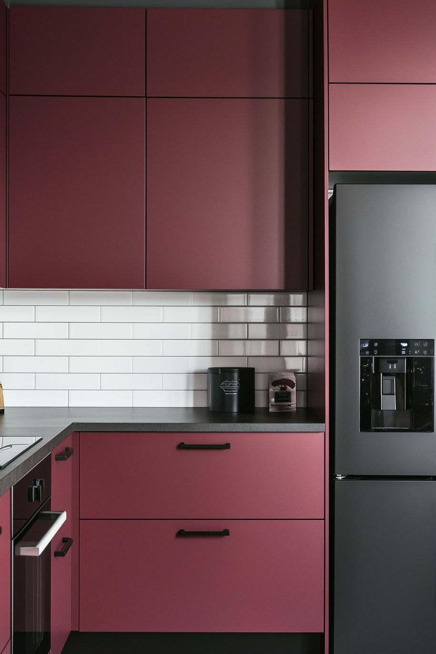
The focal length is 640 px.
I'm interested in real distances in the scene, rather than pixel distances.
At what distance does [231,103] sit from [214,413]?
4.27 ft

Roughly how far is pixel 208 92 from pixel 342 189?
0.72 metres

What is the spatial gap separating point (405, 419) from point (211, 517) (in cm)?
83

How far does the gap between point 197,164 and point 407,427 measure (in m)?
1.35

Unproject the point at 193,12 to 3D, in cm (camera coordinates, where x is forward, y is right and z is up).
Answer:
(263, -10, 130)

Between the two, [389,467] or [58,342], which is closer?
[389,467]

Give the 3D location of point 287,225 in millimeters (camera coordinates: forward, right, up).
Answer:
(2673, 293, 427)

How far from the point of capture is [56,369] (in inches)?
117

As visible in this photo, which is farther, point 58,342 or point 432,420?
point 58,342

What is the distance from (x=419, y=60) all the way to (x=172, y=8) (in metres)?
1.03

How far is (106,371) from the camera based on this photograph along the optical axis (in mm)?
2984

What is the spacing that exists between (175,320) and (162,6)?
1352 millimetres

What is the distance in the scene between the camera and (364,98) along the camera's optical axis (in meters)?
2.48

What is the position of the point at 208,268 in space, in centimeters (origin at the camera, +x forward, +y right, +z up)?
(266, -4, 25)

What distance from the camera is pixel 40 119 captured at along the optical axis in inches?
103

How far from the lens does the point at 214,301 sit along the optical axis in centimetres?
300

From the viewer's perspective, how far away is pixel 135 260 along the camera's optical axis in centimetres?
266

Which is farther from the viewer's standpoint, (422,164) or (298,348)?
(298,348)

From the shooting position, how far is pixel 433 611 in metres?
2.42

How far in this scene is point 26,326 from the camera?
297 centimetres

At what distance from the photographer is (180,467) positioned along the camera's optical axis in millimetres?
2441
